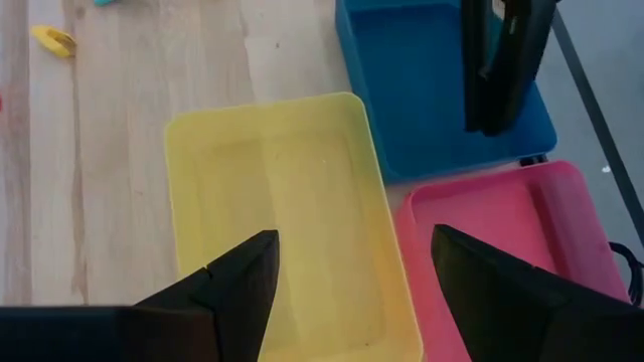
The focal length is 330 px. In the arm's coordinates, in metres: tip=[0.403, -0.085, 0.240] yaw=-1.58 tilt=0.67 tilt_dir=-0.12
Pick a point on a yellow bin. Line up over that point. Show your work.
Yellow bin: pixel (274, 164)
Going straight down, the gripper lands at: (313, 270)
Gap right in the picture ≈ -0.045 m
Gap up in the picture ≈ 0.113 m
Picture right, in the arm's axes = (cos(yaw), sin(yaw)) = (cos(-1.58), sin(-1.58)) = (-0.009, -1.000)
Picture up, in the arm's axes = (-sin(yaw), cos(yaw)) = (1.000, -0.009)
Move = gap right * picture right + gap up * picture up = -0.045 * (-0.009, -1.000) + 0.113 * (1.000, -0.009) = (0.113, 0.044) m
Goal = tip + move = (0.403, -0.085) + (0.113, 0.044) = (0.516, -0.041) m
Length of the move = sqrt(0.113^2 + 0.044^2) = 0.121 m
Lined up before moving (within 0.02 m)? 0.121 >= 0.02, so no
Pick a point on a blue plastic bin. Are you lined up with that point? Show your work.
Blue plastic bin: pixel (398, 34)
Going straight down, the gripper lands at: (313, 270)
Gap right in the picture ≈ 0.107 m
Gap up in the picture ≈ 0.296 m
Picture right, in the arm's axes = (cos(yaw), sin(yaw)) = (cos(-1.58), sin(-1.58)) = (-0.009, -1.000)
Picture up, in the arm's axes = (-sin(yaw), cos(yaw)) = (1.000, -0.009)
Move = gap right * picture right + gap up * picture up = 0.107 * (-0.009, -1.000) + 0.296 * (1.000, -0.009) = (0.295, -0.110) m
Goal = tip + move = (0.403, -0.085) + (0.295, -0.110) = (0.698, -0.195) m
Length of the move = sqrt(0.295^2 + (-0.110)^2) = 0.315 m
Lined up (within 0.02 m)? 0.315 >= 0.02, so no
